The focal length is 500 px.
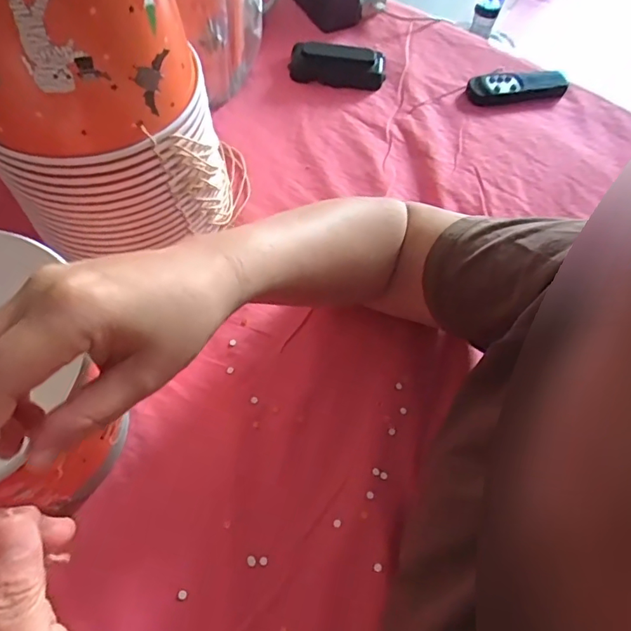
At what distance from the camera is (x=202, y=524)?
1.127 ft

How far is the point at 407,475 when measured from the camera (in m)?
0.36

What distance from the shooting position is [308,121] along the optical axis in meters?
0.54

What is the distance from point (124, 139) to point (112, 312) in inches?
6.72

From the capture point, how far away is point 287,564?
0.33m

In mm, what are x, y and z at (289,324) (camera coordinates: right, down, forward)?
(-22, 8, 412)

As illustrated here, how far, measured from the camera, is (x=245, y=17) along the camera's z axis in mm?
536

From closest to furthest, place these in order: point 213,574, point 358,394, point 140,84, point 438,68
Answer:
point 140,84
point 213,574
point 358,394
point 438,68

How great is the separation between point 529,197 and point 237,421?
1.180ft

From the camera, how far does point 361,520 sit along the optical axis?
0.34 metres

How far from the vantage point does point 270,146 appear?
0.52 metres

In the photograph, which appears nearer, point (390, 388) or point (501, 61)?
point (390, 388)

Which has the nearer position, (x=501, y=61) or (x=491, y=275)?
(x=491, y=275)

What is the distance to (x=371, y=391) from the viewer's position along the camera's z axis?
1.291 ft

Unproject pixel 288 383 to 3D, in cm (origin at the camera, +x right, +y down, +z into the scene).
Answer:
(-2.1, 5.4, 39.4)

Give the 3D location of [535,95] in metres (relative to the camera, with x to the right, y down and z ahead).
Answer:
(0.258, -0.258, 0.582)

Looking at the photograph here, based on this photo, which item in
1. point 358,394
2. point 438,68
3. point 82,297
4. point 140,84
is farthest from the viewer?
point 438,68

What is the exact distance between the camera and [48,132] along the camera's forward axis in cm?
29.5

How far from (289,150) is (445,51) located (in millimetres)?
265

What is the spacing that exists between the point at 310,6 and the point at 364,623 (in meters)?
0.67

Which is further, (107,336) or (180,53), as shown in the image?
(180,53)

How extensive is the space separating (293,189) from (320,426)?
0.793 feet

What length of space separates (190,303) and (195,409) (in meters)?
0.19
